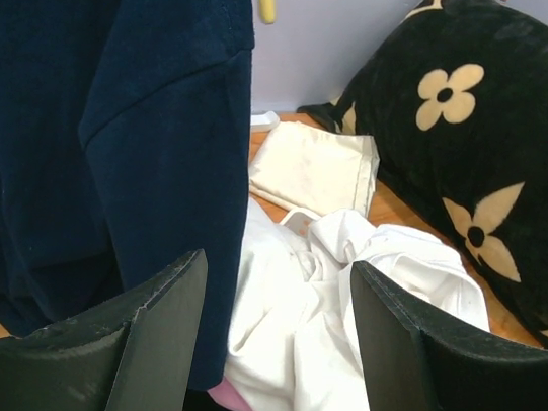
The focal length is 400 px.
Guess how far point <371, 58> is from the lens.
Depth: 76.9 cm.
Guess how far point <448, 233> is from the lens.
Depth: 66.3 cm.
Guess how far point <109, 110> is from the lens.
Depth: 18.3 cm.
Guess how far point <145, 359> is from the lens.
Depth: 8.3 cm.
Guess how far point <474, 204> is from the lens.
Depth: 57.3 cm.
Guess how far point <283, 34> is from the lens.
Depth: 75.7 cm.
